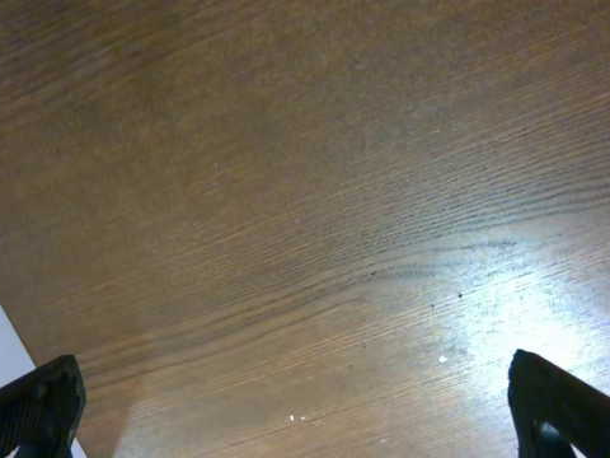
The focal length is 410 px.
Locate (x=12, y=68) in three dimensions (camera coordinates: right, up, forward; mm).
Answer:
(-155, 85, 207)

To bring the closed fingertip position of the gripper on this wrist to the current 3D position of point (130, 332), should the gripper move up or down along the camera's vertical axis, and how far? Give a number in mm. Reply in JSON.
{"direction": "down", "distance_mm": 31}

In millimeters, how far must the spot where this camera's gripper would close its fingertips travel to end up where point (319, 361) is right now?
181

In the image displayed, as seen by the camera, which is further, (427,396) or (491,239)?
(427,396)

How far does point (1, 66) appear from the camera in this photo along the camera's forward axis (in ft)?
0.678

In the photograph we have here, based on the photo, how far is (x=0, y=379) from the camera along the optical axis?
0.224m

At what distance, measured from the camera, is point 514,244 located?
25.2 centimetres

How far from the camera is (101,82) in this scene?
0.696ft

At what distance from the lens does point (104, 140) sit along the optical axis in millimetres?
220

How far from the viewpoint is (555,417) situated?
8.1 cm

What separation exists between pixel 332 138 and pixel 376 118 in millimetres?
26

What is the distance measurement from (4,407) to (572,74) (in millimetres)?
275

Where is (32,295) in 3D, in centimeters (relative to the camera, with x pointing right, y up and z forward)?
(-16.8, -4.1, 24.3)

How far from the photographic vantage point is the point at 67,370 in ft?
0.282

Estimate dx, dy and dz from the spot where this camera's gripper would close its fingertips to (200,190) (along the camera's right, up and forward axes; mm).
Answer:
(-54, 56, 137)

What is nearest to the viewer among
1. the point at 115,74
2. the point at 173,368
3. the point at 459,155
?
the point at 115,74

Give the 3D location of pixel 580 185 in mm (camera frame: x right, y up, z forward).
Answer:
(158, 25, 244)

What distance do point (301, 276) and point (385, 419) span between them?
0.120 metres

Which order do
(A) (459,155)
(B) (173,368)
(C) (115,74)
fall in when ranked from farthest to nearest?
(B) (173,368) > (A) (459,155) > (C) (115,74)

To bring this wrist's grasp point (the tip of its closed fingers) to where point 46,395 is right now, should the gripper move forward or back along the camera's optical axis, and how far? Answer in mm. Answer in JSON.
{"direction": "back", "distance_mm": 17}

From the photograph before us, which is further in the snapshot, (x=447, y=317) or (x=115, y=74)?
(x=447, y=317)

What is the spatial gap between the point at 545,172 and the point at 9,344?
0.333 meters

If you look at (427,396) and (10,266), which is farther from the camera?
(427,396)

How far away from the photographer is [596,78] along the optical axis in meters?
0.228

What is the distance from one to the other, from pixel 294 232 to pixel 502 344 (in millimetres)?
154

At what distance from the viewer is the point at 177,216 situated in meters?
0.235

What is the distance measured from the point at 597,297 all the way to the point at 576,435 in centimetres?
23.2
